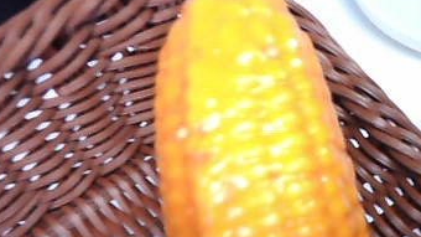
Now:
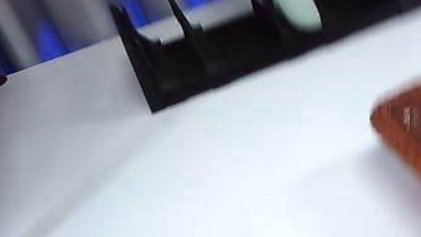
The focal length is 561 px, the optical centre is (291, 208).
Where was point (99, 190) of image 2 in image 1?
out of view
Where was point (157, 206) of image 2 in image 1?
out of view
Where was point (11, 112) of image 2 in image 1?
out of view
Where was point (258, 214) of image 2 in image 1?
out of view
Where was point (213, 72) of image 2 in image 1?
out of view
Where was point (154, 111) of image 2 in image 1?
out of view
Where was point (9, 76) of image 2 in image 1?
out of view
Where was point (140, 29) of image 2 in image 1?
out of view
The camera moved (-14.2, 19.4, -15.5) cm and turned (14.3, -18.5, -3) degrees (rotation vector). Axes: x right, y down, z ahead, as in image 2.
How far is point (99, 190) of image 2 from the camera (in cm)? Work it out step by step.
Match in image 1: out of view, so can't triangulate
Depth: about 53.9 cm
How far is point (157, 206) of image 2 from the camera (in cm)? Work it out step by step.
Match in image 1: out of view, so can't triangulate
Depth: about 50.7 cm
